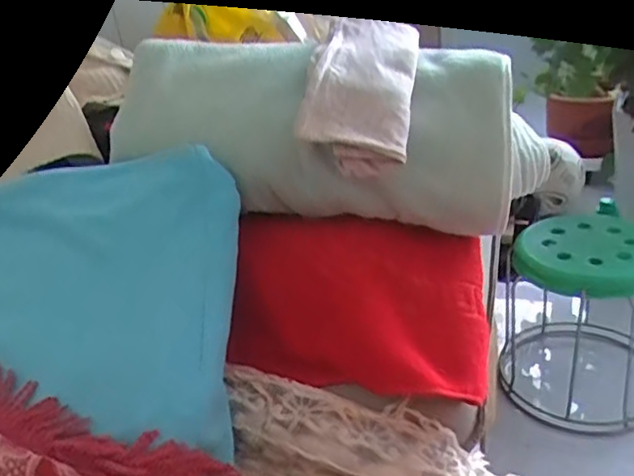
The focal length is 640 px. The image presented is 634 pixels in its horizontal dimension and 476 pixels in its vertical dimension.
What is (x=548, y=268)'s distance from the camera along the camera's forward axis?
42.06 inches

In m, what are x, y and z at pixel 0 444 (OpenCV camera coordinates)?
(-0.232, 0.152, 0.467)

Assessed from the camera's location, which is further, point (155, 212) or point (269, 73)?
point (269, 73)

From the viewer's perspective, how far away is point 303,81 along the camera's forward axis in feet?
1.702

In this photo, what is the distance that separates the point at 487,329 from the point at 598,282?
0.627m

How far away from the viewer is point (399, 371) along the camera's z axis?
17.94 inches

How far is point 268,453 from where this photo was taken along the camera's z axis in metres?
0.508

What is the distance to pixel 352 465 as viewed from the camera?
472 millimetres

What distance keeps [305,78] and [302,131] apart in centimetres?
4.5

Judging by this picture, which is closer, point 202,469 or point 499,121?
point 202,469

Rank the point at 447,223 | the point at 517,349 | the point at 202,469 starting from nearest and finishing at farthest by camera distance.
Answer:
the point at 202,469 < the point at 447,223 < the point at 517,349

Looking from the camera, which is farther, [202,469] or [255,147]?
[255,147]

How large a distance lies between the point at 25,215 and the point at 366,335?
0.994 ft

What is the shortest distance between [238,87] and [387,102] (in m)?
0.135

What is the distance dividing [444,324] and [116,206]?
0.273 metres

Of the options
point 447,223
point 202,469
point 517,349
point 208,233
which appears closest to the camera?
point 202,469

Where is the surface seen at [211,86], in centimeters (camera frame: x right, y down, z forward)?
(-9.5, -13.7, 57.4)

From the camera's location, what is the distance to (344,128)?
1.649 feet

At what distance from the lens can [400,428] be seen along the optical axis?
470 millimetres

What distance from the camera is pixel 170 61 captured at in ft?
2.051

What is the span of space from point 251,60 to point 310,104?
115 mm

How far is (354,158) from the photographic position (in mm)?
506

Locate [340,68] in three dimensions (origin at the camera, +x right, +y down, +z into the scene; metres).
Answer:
(0.021, -0.146, 0.548)
